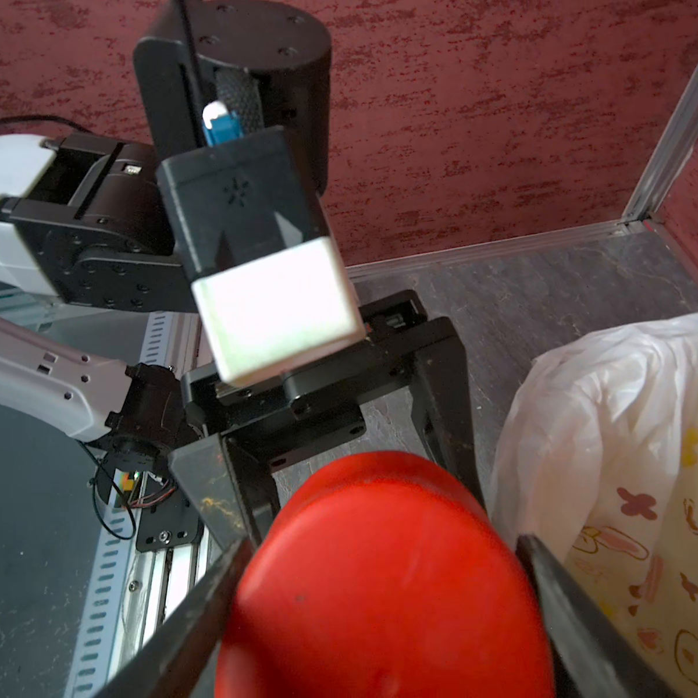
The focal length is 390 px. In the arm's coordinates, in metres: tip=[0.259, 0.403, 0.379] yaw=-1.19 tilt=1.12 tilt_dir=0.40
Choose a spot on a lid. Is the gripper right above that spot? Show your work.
Lid: at (389, 591)
Spot straight below the gripper: (380, 564)
Gap right in the picture ≈ 0.002 m
Gap up in the picture ≈ -0.007 m
Picture right, in the arm's axes = (cos(yaw), sin(yaw)) = (cos(-1.19), sin(-1.19)) = (0.372, -0.928)
Picture up, in the arm's axes = (-sin(yaw), cos(yaw)) = (0.928, 0.372)
Move = gap right × picture right + gap up × picture up = 0.002 × (0.372, -0.928) + (-0.007) × (0.928, 0.372) = (-0.006, -0.004) m
Target = tip + move = (0.259, 0.403) + (-0.006, -0.004) = (0.253, 0.399) m
Length of the move = √((-0.006)² + (-0.004)²) = 0.007 m
Lined up (within 0.02 m)? 0.007 < 0.02, so yes
